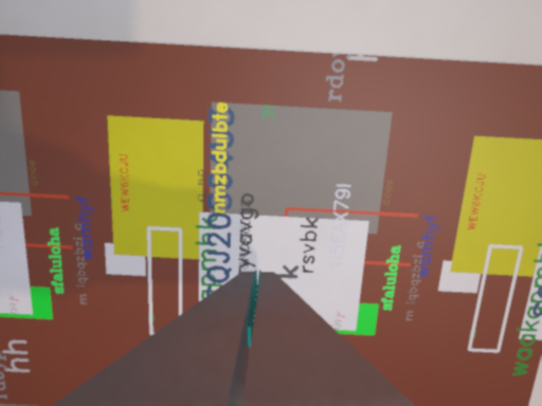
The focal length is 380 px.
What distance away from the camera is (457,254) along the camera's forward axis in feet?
0.483

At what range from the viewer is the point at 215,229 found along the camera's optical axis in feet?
0.477

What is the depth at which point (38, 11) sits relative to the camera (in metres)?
0.139

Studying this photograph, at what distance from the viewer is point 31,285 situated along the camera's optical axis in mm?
151

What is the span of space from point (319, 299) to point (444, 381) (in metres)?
0.065

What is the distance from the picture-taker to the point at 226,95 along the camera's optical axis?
0.133 meters

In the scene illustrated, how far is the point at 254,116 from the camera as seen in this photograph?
0.135 m

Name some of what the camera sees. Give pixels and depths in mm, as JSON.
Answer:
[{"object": "book", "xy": [276, 187], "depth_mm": 141}]

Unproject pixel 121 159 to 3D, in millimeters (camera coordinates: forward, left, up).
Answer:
(139, 54, 16)

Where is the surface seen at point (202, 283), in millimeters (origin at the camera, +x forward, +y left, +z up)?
(151, 27, -32)

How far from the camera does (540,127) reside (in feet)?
0.445

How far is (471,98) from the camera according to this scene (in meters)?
0.133

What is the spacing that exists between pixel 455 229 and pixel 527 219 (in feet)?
0.088

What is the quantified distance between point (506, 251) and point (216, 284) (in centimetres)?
11.2

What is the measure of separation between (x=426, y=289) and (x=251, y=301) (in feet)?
0.248
